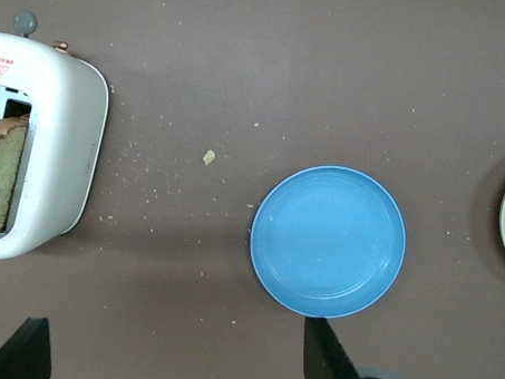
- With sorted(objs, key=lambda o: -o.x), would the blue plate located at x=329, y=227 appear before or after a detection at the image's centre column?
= before
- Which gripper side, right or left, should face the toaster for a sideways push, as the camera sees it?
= left
